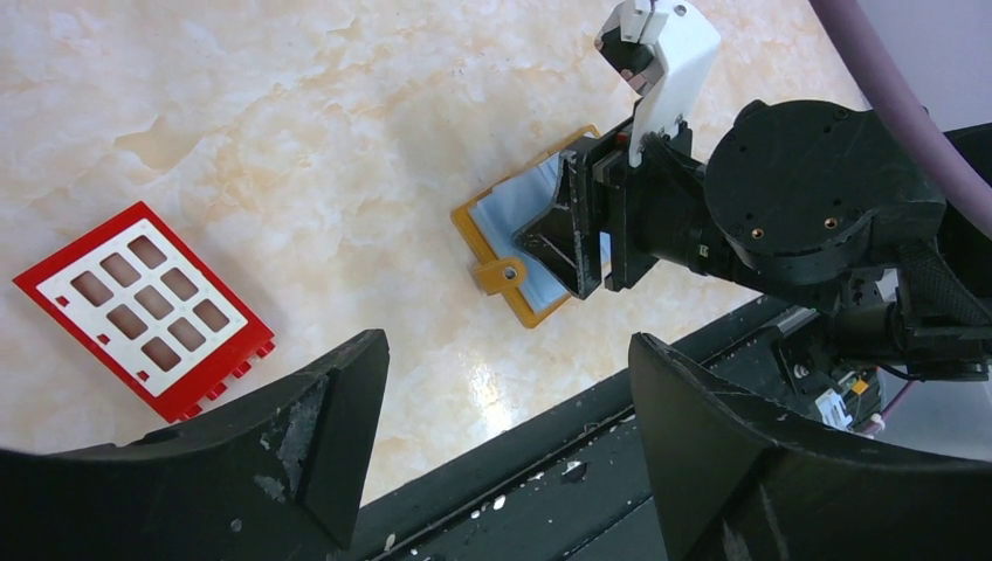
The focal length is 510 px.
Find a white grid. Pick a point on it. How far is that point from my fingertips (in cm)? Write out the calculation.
Where the fingertips would meet: at (504, 346), depth ~ 14.9 cm
White grid: at (88, 314), depth ~ 23.6 cm
Forward = object depth - fingertip depth = 23.6 - 14.9 = 8.7 cm
Right of the fingertips ~ -19.6 cm
Down from the fingertips ~ -0.3 cm
Distance = sqrt(forward**2 + right**2 + down**2) = sqrt(8.7**2 + (-19.6)**2 + (-0.3)**2) = 21.4 cm
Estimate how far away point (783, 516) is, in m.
0.065
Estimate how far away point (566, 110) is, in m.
0.430
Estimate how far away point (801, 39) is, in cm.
61.6
